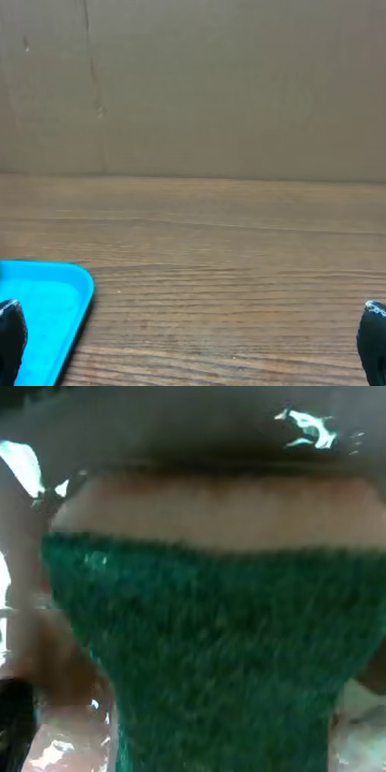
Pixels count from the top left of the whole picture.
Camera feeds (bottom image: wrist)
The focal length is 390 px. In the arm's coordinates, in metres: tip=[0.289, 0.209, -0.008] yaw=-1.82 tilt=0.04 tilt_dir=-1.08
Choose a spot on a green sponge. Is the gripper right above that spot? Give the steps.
Green sponge: pixel (236, 639)
Where the gripper would land: (222, 695)
Error right in the picture ≈ 0.002 m
Error up in the picture ≈ 0.032 m
Picture right, in the arm's axes = (cos(yaw), sin(yaw)) = (cos(-1.82), sin(-1.82)) = (-0.247, -0.969)
Picture up, in the arm's axes = (-sin(yaw), cos(yaw)) = (0.969, -0.247)
Move = error right × picture right + error up × picture up = 0.002 × (-0.247, -0.969) + 0.032 × (0.969, -0.247) = (0.031, -0.010) m
Target = tip + move = (0.289, 0.209) + (0.031, -0.010) = (0.320, 0.199) m
Length of the move = √(0.031² + (-0.010)²) = 0.033 m
Lined up (within 0.02 m)? 0.033 ≥ 0.02, so no
